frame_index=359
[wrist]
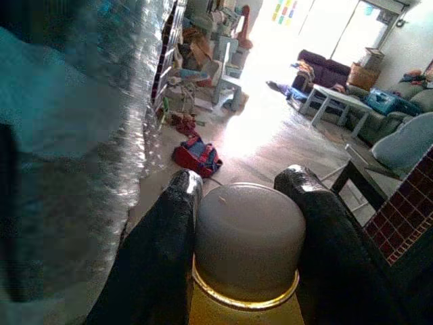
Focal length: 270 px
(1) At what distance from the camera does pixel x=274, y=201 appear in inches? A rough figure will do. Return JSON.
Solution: {"value_in": 3}
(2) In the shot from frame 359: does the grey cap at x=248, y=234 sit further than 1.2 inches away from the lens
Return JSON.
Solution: {"value": true}
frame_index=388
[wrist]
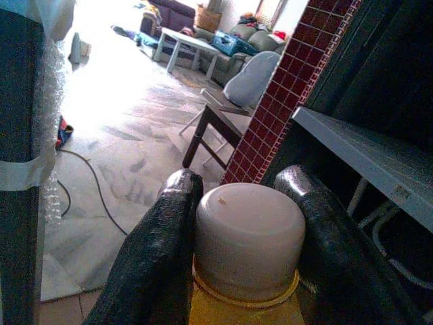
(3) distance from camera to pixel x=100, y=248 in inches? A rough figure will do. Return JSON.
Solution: {"value_in": 37}
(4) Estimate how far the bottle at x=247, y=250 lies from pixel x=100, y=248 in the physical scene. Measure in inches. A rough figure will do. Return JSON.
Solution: {"value_in": 40}
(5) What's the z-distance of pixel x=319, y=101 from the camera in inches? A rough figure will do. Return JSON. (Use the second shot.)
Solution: {"value_in": 31}
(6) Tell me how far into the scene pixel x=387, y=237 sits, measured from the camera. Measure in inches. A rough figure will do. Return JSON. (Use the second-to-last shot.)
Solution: {"value_in": 34}
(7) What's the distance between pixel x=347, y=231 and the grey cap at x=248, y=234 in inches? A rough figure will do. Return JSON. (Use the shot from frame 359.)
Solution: {"value_in": 1}
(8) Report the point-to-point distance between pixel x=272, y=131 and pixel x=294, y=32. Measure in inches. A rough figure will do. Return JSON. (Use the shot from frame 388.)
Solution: {"value_in": 11}
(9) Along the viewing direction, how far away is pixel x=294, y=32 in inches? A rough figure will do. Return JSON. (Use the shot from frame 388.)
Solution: {"value_in": 31}
